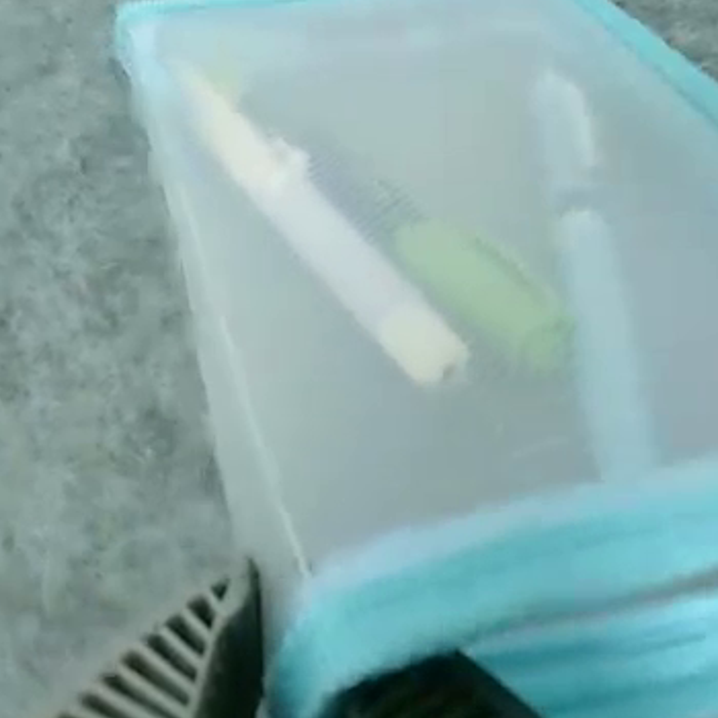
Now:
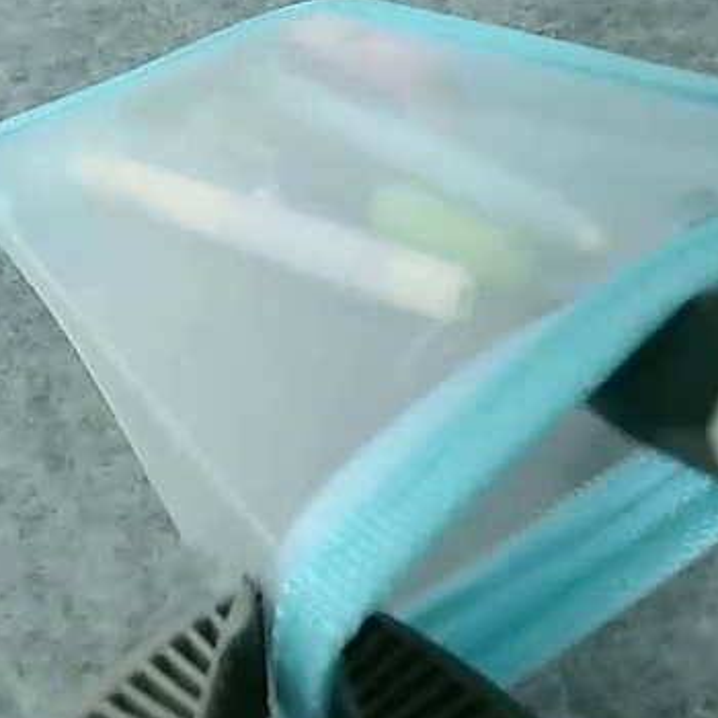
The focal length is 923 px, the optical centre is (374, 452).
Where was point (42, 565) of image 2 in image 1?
out of view
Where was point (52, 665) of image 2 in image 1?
out of view
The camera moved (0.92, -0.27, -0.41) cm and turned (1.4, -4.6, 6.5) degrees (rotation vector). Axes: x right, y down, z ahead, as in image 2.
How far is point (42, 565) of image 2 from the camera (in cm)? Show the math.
Match in image 1: out of view, so can't triangulate
Estimated depth: about 20.2 cm
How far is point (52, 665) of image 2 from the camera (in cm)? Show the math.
Match in image 1: out of view, so can't triangulate
Estimated depth: about 19.2 cm
